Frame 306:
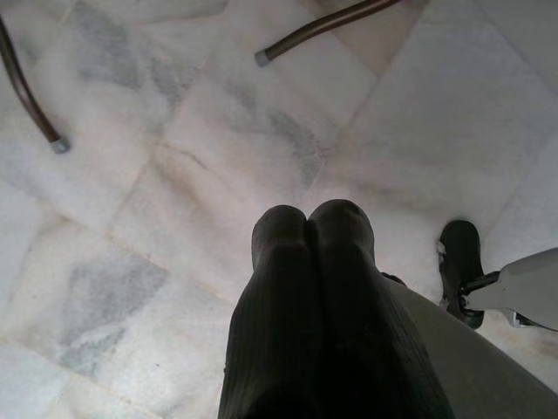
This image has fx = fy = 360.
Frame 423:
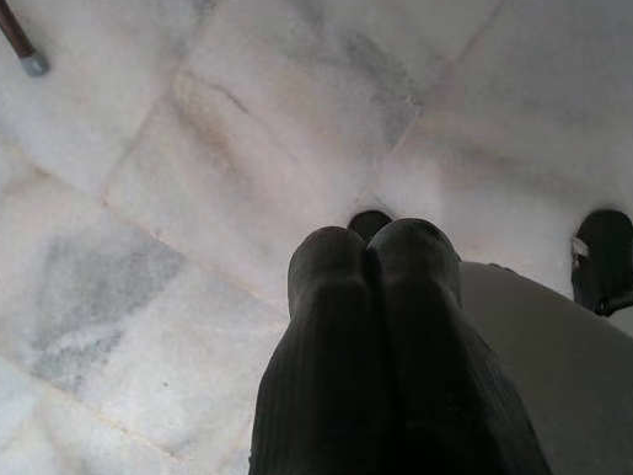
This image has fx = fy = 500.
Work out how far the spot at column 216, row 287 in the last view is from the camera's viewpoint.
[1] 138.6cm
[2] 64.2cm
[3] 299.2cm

2

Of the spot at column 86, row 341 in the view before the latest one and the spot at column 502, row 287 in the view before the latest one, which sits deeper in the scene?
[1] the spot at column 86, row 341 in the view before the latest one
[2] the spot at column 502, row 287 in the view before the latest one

1

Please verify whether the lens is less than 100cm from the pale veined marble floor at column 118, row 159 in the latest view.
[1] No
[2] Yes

2

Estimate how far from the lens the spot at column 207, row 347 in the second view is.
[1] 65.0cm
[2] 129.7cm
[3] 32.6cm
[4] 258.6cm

1

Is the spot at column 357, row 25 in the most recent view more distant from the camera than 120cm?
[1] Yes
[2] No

2

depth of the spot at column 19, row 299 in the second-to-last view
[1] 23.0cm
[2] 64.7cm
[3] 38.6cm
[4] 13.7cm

2

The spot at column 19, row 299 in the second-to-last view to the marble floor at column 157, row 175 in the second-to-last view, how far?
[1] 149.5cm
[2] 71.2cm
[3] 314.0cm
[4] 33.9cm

4

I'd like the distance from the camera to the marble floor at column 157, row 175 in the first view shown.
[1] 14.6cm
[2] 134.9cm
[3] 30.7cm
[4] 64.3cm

4

